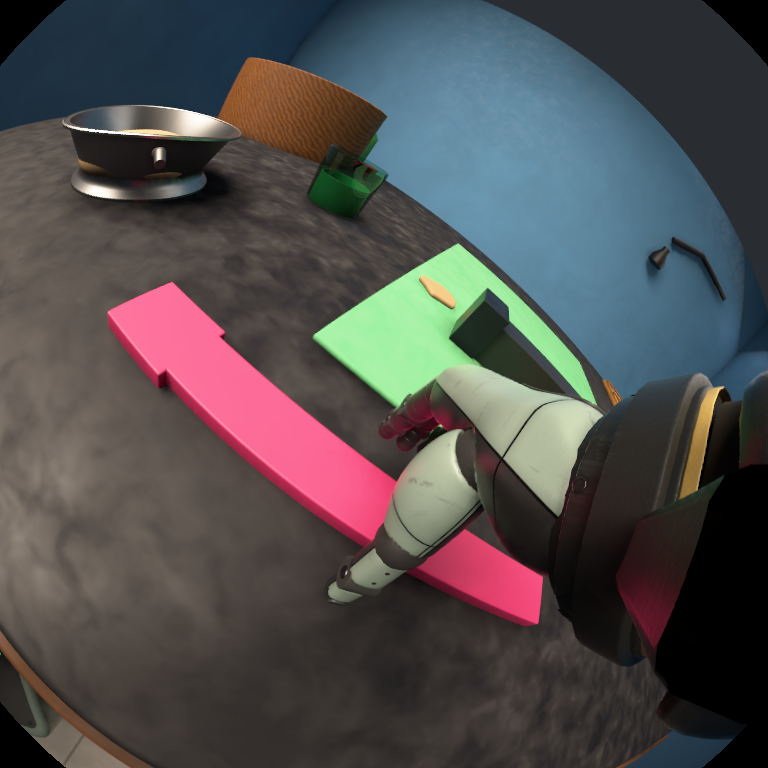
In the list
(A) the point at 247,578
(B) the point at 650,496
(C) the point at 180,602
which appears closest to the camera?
(B) the point at 650,496

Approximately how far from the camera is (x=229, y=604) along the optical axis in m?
0.121

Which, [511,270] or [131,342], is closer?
[131,342]

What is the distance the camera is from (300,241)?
0.413 meters

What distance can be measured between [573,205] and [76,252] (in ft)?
7.213

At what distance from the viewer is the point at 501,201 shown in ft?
5.194

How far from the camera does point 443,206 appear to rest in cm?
173.8

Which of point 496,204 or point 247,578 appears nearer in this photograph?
point 247,578

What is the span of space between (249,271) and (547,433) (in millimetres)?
340

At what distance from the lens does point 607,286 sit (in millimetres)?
1568

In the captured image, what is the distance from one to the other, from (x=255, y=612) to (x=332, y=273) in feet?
1.304

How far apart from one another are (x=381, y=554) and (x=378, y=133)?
7.654ft

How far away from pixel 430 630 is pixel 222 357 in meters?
0.257

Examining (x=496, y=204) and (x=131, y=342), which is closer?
(x=131, y=342)

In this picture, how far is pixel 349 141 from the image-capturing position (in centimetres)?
87.5

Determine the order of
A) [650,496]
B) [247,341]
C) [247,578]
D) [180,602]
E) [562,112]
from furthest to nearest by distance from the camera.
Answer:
1. [562,112]
2. [247,341]
3. [247,578]
4. [180,602]
5. [650,496]

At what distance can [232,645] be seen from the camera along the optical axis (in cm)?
10.5

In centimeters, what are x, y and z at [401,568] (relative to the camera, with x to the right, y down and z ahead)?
(0.6, 6.8, 9.7)

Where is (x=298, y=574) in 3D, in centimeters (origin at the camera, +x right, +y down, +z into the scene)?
(-5.3, 11.8, 15.6)

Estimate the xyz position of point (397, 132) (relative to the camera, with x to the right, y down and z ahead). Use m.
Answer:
(0.092, -1.709, 1.540)

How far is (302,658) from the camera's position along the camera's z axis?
0.119 metres

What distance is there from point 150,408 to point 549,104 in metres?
2.327

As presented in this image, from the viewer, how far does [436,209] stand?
176.5 centimetres
